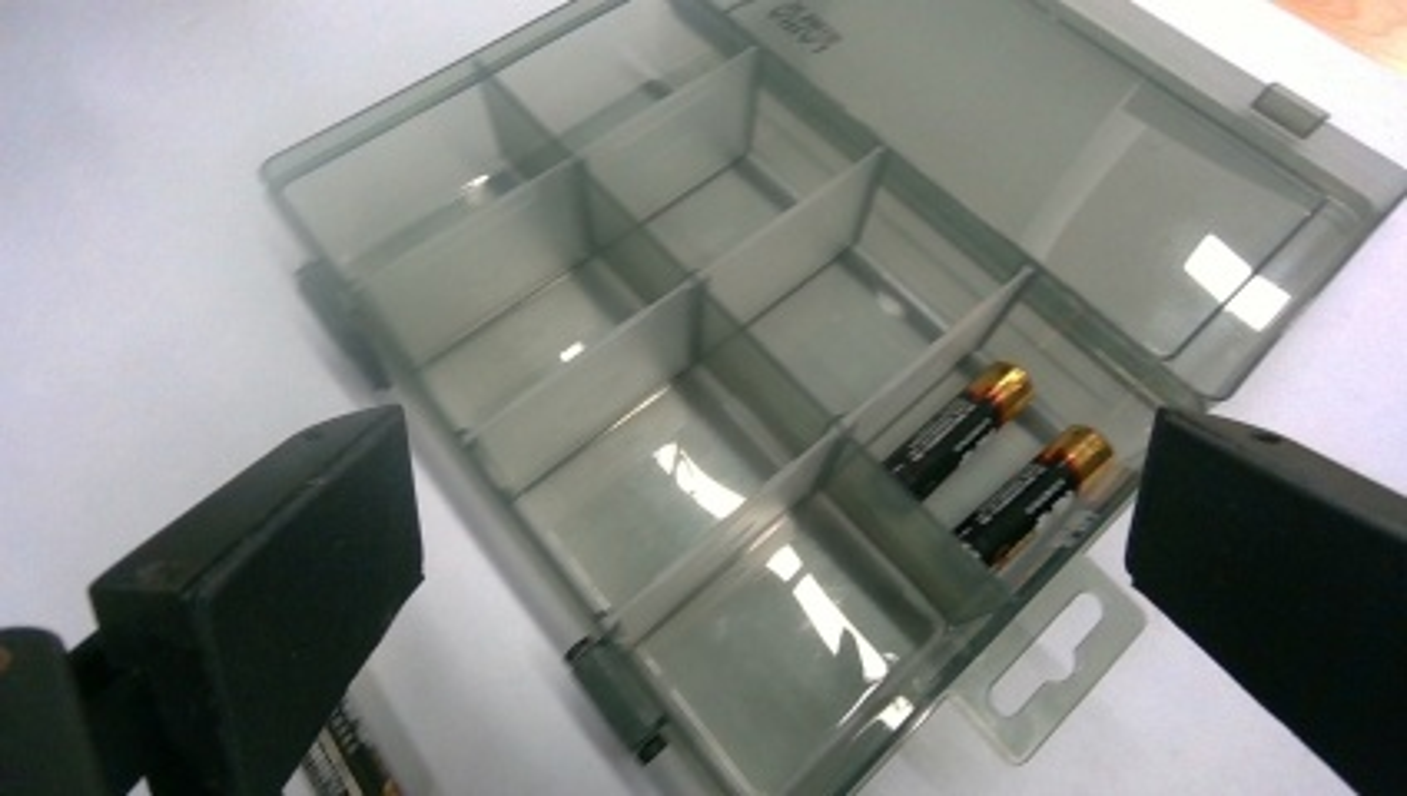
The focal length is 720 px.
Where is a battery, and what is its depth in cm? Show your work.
Position in the image: (993, 399)
Opposite edges: (942, 407), (978, 446)
Apparent span = sqrt((978 - 942)**2 + (446 - 407)**2) = 53 px
Physical span ~ 1.3 cm
Depth = focal length * physical span / apparent span = 720 * 1.3 / 53 = 17.7 cm
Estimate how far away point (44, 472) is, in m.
0.192
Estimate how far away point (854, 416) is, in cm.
15.5
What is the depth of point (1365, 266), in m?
0.220
